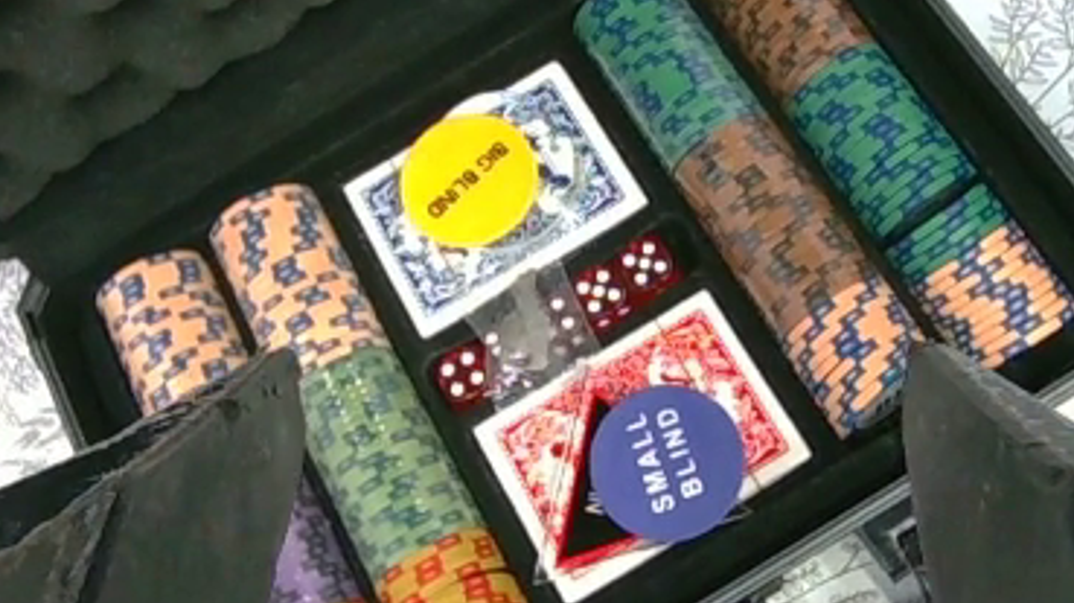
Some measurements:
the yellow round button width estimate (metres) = 0.05
